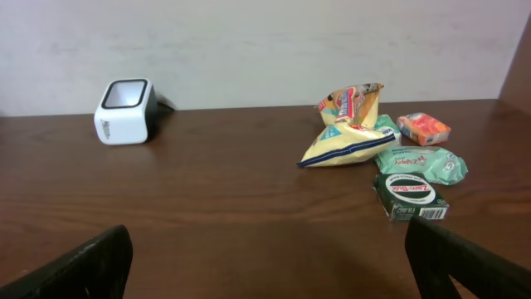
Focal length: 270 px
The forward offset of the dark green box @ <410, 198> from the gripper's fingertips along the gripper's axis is nineteen centimetres.
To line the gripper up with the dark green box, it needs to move seventeen centimetres to the right.
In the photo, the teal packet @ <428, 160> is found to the right of the gripper.
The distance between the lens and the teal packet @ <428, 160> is thirty-seven centimetres.
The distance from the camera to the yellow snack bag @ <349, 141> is thirty-seven centimetres.
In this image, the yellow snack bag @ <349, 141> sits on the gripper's right.
